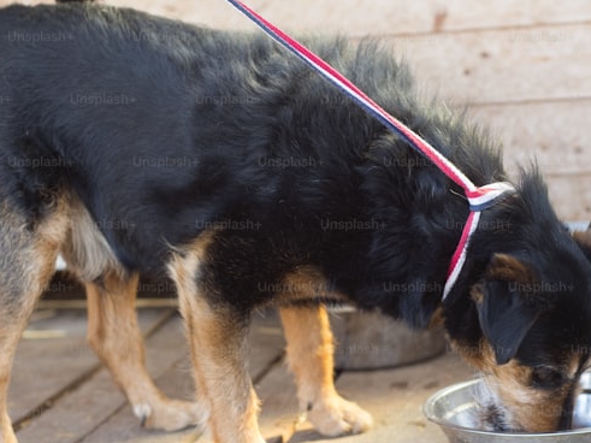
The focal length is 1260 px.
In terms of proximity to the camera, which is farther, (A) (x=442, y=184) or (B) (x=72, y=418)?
(B) (x=72, y=418)

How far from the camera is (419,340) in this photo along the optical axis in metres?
4.33

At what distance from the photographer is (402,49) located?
14.7 ft

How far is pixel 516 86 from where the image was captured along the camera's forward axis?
4.42 m

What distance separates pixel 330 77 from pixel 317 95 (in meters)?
0.30

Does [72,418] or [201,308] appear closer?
[201,308]

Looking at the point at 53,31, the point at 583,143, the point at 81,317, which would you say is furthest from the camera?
the point at 81,317

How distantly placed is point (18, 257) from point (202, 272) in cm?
52

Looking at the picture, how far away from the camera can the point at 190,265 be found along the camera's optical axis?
130 inches

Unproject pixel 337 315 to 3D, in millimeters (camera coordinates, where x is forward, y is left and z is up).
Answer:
(4504, -151, -338)

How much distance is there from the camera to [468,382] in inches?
132

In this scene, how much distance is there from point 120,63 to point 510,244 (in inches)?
46.7

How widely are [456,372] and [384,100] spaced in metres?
1.31

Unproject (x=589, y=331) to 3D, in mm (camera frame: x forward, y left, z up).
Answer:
(2926, -692, -260)

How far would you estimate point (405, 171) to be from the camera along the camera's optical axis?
3.12 meters

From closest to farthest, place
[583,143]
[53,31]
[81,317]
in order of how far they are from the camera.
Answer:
[53,31]
[583,143]
[81,317]

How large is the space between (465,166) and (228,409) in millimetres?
895

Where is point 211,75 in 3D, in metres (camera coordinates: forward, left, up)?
(3.37, 0.22, 0.39)

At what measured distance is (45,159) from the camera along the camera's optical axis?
344 centimetres

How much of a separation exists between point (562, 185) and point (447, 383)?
90 centimetres

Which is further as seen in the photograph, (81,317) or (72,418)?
(81,317)

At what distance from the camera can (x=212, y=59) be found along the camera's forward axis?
11.2ft

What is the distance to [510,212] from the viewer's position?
300cm
